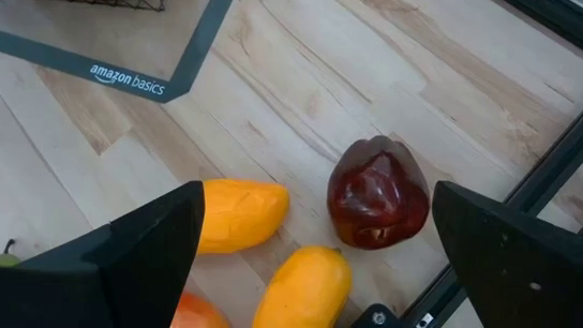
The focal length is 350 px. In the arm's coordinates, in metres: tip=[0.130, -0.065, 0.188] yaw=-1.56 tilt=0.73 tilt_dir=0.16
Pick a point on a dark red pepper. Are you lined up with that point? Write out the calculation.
Dark red pepper: pixel (377, 194)
Going straight down, the gripper lands at: (330, 242)
Gap right in the image ≈ 0.034 m
Gap up in the image ≈ 0.027 m
Image right, in the arm's axes = (cos(yaw), sin(yaw)) = (cos(-1.56), sin(-1.56)) = (0.011, -1.000)
Image up, in the arm's axes = (-sin(yaw), cos(yaw)) = (1.000, 0.011)
Move = gap right * image right + gap up * image up = 0.034 * (0.011, -1.000) + 0.027 * (1.000, 0.011) = (0.027, -0.034) m
Goal = tip + move = (0.130, -0.065) + (0.027, -0.034) = (0.157, -0.099) m
Distance to move = sqrt(0.027^2 + (-0.034)^2) = 0.043 m
Lined up (within 0.02 m)? 0.043 >= 0.02, so no
